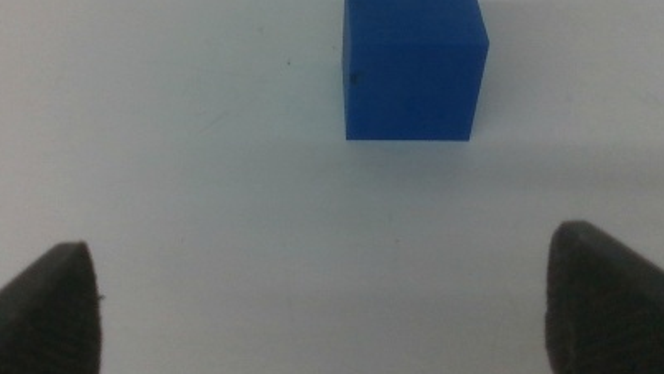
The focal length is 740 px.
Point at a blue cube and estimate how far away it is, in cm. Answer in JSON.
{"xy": [416, 37], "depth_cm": 25.7}
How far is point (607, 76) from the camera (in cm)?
31.5
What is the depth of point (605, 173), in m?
0.276
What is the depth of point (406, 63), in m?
0.261
